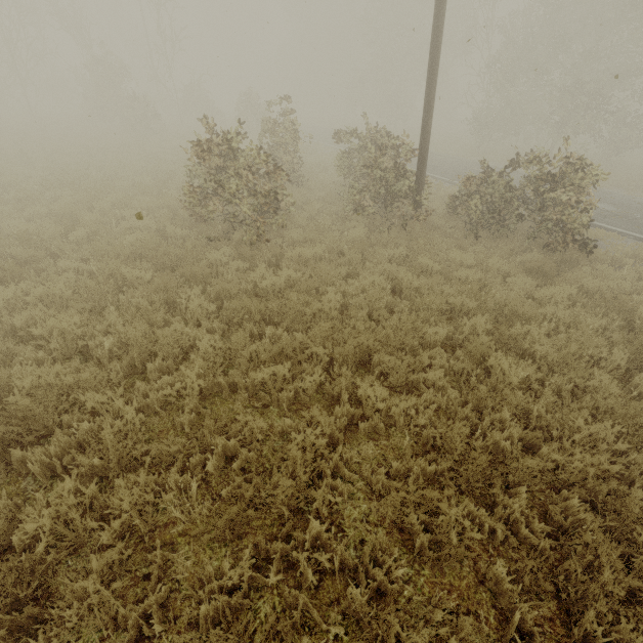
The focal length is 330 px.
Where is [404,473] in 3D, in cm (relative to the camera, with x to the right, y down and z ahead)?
(101, 183, 394)

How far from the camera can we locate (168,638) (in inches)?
105

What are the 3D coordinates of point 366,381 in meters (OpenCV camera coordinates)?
(0.62, 0.83, 4.53)

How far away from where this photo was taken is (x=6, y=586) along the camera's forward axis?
100 inches

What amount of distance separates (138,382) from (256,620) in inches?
123

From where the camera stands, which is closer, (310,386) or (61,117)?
(310,386)

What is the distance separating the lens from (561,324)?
5.95 metres

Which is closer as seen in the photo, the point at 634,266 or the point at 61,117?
the point at 634,266

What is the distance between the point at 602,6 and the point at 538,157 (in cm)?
2207

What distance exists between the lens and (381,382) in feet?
16.9

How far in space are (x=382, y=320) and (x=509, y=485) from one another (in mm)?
3181

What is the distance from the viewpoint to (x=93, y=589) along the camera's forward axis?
243 cm

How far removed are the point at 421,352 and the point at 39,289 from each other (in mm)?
6603

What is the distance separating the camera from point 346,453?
4069mm

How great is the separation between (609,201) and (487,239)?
9.26m

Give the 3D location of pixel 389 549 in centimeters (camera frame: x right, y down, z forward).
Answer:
(69, 230, 330)

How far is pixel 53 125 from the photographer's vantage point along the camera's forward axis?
22836 mm

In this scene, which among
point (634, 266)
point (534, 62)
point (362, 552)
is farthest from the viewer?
point (534, 62)

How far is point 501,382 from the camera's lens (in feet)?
16.5

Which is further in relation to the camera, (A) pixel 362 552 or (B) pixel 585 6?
(B) pixel 585 6

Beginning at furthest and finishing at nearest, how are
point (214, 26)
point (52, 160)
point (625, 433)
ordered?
point (214, 26) → point (52, 160) → point (625, 433)
